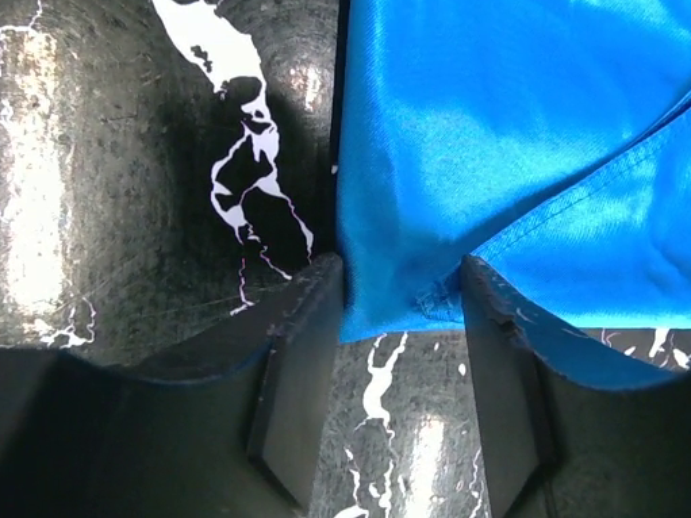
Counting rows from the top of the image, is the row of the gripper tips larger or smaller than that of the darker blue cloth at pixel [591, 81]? larger
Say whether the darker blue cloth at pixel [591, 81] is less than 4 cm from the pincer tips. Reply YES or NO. NO
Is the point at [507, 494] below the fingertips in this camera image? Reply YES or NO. YES
